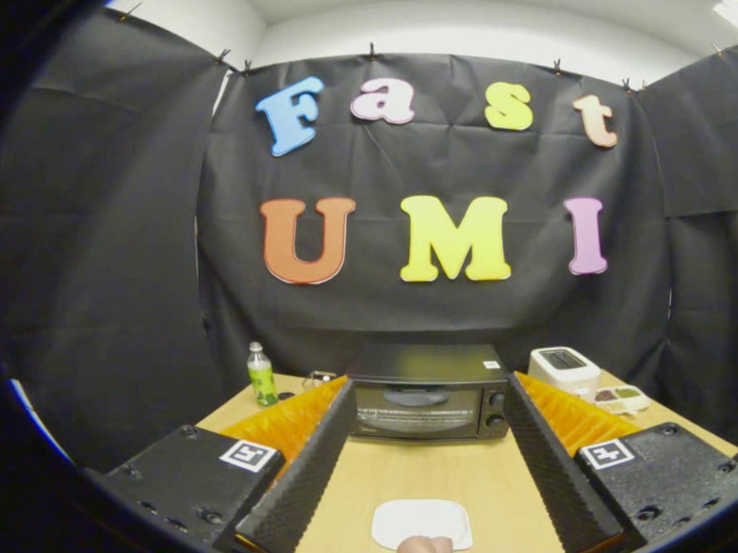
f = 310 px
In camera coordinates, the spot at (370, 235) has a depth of 95.5 cm.
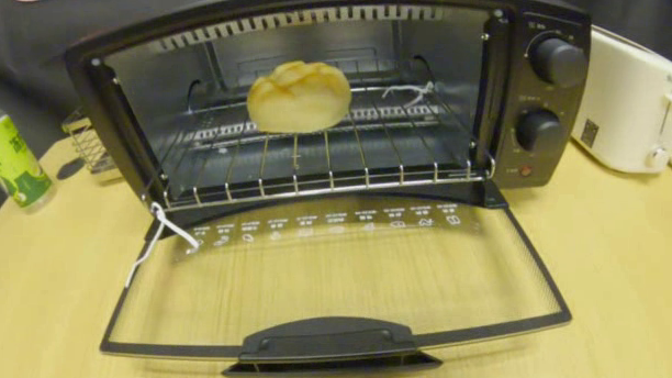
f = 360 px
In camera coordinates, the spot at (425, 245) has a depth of 24.3 cm.
